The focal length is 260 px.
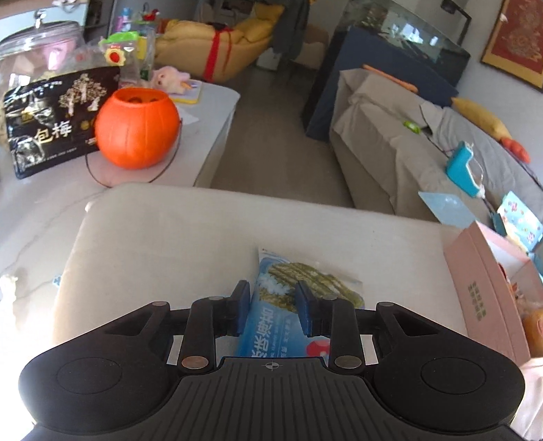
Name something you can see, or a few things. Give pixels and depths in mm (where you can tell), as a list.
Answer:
- glass jar [35,55]
- grey sofa [409,134]: 1132 mm
- orange pumpkin bucket [137,128]: 337 mm
- black bag [52,121]
- blue snack packet [291,308]

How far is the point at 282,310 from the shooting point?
0.480ft

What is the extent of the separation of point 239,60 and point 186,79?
0.931m

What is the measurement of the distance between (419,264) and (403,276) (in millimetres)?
43

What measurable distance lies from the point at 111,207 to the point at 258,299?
152mm

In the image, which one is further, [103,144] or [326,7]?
[326,7]

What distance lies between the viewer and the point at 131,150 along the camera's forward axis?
0.351m

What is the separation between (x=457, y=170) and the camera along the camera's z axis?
31.96 inches

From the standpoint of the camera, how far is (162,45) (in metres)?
1.159

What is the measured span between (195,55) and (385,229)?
4.883 feet

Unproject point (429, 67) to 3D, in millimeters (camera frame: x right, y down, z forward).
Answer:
(1118, -1094, 1352)

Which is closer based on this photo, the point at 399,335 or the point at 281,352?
the point at 399,335

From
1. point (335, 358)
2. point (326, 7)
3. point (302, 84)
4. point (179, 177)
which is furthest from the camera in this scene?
point (326, 7)

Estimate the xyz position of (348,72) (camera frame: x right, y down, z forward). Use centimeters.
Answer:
(49.7, -96.3, 143.5)

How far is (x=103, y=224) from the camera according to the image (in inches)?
7.16

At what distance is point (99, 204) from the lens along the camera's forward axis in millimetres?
202

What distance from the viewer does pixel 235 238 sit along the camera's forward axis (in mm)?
212

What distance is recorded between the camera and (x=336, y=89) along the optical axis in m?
1.571
